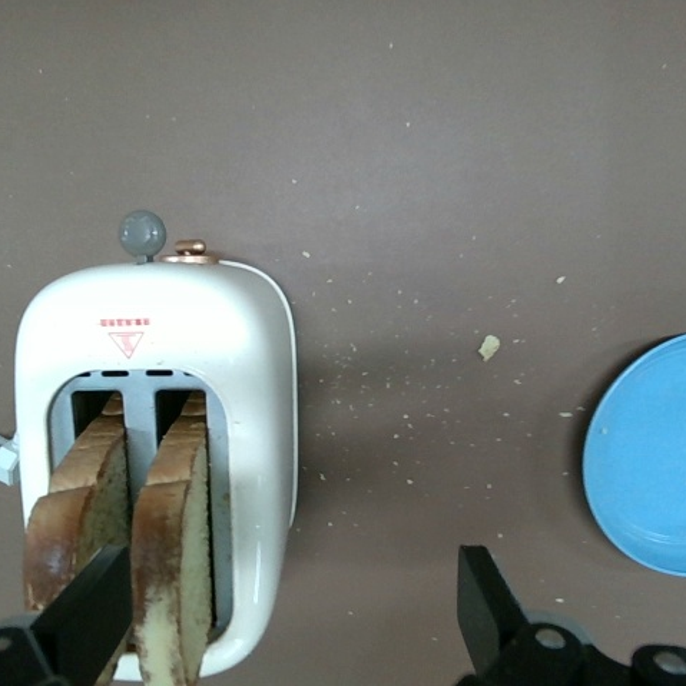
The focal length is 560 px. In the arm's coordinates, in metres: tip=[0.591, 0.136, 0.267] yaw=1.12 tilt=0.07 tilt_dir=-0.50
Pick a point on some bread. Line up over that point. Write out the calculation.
Bread: at (172, 564)
Spot straight below the gripper: (319, 373)
Error right in the image ~ -0.051 m
Error up in the image ~ -0.027 m
Image right, in the arm's axes = (cos(yaw), sin(yaw)) = (cos(1.12), sin(1.12)) = (0.436, 0.900)
Image up, in the arm's axes = (-sin(yaw), cos(yaw)) = (-0.900, 0.436)
Move = error right * image right + error up * image up = -0.051 * (0.436, 0.900) + (-0.027) * (-0.900, 0.436) = (0.002, -0.058) m
Target = tip + move = (0.591, 0.136) + (0.002, -0.058) = (0.593, 0.078) m
Length of the move = sqrt(0.002**2 + (-0.058)**2) = 0.058 m
Lined up to begin with (within 0.02 m)? 0.058 >= 0.02, so no
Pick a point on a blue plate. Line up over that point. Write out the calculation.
Blue plate: at (685, 448)
Spot straight below the gripper: (319, 373)
Error right in the image ~ 0.291 m
Error up in the image ~ -0.069 m
Image right, in the arm's axes = (cos(yaw), sin(yaw)) = (cos(1.12), sin(1.12)) = (0.436, 0.900)
Image up, in the arm's axes = (-sin(yaw), cos(yaw)) = (-0.900, 0.436)
Move = error right * image right + error up * image up = 0.291 * (0.436, 0.900) + (-0.069) * (-0.900, 0.436) = (0.189, 0.232) m
Target = tip + move = (0.591, 0.136) + (0.189, 0.232) = (0.780, 0.368) m
Length of the move = sqrt(0.189**2 + 0.232**2) = 0.299 m
Lined up to begin with (within 0.02 m)? 0.299 >= 0.02, so no
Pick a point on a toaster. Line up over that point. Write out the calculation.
Toaster: at (156, 328)
Spot straight below the gripper: (319, 373)
Error right in the image ~ -0.072 m
Error up in the image ~ 0.056 m
Image right, in the arm's axes = (cos(yaw), sin(yaw)) = (cos(1.12), sin(1.12)) = (0.436, 0.900)
Image up, in the arm's axes = (-sin(yaw), cos(yaw)) = (-0.900, 0.436)
Move = error right * image right + error up * image up = -0.072 * (0.436, 0.900) + 0.056 * (-0.900, 0.436) = (-0.082, -0.040) m
Target = tip + move = (0.591, 0.136) + (-0.082, -0.040) = (0.509, 0.096) m
Length of the move = sqrt((-0.082)**2 + (-0.040)**2) = 0.091 m
Lined up to begin with (within 0.02 m)? 0.091 >= 0.02, so no
